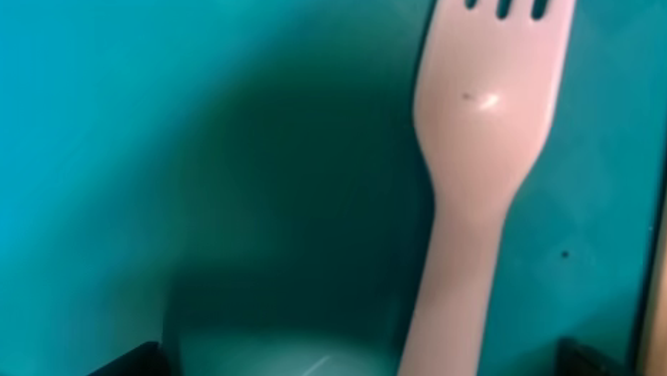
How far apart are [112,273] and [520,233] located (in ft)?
0.281

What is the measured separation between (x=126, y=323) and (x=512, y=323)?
0.082 meters

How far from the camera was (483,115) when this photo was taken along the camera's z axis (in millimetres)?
82

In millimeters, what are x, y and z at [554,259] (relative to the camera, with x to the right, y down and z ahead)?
(45, 15, 91)

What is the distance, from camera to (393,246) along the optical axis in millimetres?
94

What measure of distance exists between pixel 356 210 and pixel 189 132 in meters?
0.037

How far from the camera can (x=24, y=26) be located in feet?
0.314

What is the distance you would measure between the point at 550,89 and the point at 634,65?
2.0 cm

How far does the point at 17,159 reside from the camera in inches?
3.91

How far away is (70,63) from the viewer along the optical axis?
0.096 meters

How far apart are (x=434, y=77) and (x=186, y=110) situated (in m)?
0.049

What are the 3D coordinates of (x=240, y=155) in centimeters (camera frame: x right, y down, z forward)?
(-1.8, -0.7, 9.4)

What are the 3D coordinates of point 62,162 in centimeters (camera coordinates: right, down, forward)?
(-5.5, -0.5, 9.9)

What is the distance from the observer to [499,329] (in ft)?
0.309

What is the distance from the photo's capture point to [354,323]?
0.316 ft

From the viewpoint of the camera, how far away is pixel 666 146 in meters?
0.086

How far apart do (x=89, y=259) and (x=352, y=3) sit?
76 millimetres

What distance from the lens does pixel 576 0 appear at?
84mm
